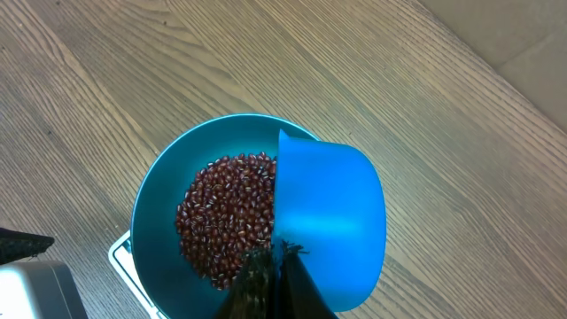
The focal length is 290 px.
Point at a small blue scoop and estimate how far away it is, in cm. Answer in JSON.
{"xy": [330, 196], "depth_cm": 10.3}
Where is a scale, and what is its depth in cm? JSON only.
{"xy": [120, 260], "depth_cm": 28.3}
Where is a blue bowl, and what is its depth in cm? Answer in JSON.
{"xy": [235, 134], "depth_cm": 24.7}
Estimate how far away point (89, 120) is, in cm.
32.5
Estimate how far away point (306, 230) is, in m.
0.098
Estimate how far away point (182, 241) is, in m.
0.255
